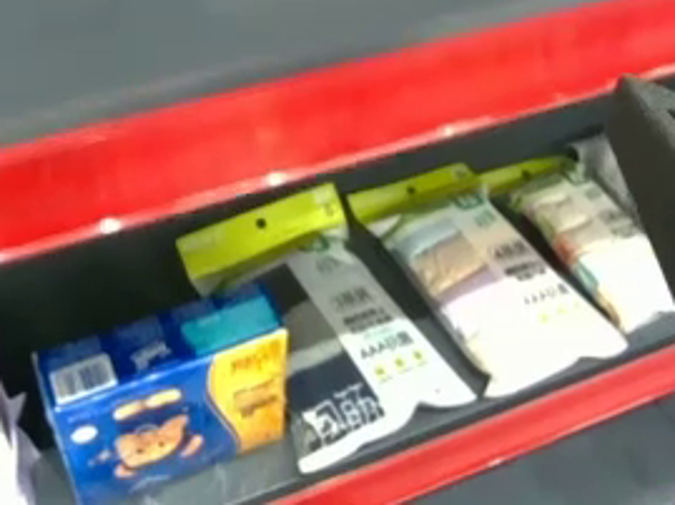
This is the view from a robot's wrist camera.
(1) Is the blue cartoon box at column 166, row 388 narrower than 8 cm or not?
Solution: no
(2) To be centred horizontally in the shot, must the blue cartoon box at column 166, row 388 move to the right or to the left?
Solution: right
